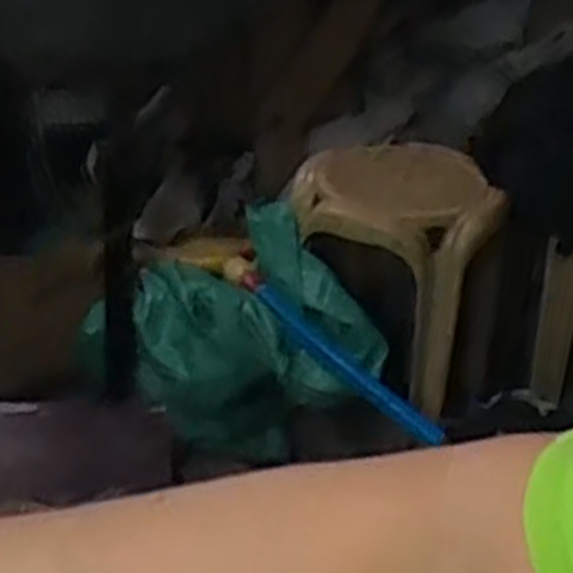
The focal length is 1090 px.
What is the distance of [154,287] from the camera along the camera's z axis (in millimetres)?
1642

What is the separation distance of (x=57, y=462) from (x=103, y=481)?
26mm

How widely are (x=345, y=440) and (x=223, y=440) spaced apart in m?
0.26

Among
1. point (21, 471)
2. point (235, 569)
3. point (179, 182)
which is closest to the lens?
point (235, 569)

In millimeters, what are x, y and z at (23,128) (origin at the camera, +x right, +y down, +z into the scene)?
(-427, -257, 1772)

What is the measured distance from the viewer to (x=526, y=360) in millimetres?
1780

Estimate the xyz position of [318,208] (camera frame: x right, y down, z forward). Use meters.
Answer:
(0.047, -0.115, 1.604)

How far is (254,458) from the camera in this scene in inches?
60.88

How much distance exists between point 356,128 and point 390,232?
56.3 centimetres

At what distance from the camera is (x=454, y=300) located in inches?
62.91

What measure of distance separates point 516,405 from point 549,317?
0.563 ft

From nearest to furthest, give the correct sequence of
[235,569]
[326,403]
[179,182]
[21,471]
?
1. [235,569]
2. [21,471]
3. [326,403]
4. [179,182]

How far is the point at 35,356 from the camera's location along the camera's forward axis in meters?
1.94

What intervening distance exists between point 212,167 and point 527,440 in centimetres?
157.4

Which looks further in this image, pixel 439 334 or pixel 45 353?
pixel 45 353

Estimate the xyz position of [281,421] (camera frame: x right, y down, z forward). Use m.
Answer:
(-0.006, 0.187, 1.547)

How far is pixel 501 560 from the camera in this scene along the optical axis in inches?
13.32

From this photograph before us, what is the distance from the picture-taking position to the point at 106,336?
1.70 m

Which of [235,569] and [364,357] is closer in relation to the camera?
[235,569]

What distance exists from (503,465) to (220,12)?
1589mm

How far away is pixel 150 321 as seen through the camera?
1.61 metres

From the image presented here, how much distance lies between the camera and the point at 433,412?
172.0 centimetres

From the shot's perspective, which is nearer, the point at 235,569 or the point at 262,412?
the point at 235,569
